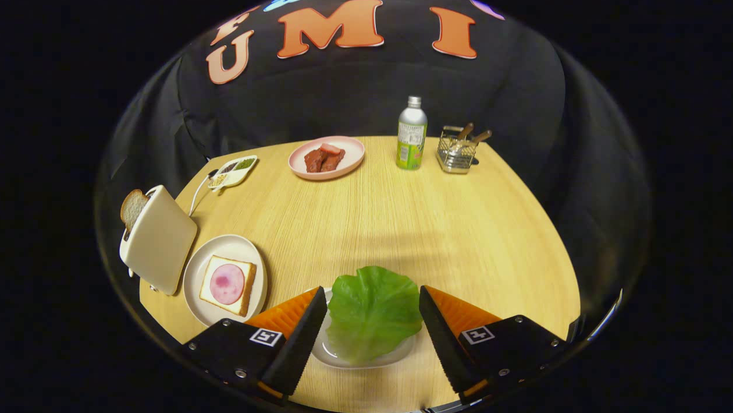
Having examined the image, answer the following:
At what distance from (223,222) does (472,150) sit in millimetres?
610

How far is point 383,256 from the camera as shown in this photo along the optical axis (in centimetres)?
28.4

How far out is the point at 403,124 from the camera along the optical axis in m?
0.358

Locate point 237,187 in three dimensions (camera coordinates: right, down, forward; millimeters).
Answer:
(-366, -66, 448)

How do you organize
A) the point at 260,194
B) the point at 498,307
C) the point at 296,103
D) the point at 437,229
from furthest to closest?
1. the point at 296,103
2. the point at 260,194
3. the point at 437,229
4. the point at 498,307

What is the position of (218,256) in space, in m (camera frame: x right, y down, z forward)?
(-0.269, 0.099, 0.256)

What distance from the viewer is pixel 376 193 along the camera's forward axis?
38.9cm

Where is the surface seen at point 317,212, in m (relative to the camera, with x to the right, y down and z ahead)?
(-0.094, 0.014, 0.359)

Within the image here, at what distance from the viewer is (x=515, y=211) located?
0.329m

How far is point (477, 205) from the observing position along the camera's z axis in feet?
1.148

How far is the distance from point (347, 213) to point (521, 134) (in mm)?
781

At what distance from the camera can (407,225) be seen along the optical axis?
1.073ft

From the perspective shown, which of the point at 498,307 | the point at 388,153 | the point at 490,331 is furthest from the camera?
the point at 388,153

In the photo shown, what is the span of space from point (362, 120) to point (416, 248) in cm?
55.3

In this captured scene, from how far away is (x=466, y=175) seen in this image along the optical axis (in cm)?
42.7

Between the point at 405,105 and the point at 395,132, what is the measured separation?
128 mm

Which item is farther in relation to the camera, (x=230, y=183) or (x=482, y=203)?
(x=230, y=183)

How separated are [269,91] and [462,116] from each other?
2.350ft

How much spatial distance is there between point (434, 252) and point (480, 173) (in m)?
0.299

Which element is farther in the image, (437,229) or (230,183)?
(230,183)

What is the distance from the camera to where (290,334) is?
72 mm

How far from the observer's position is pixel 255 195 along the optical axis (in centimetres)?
41.4

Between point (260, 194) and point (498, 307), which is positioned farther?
point (260, 194)
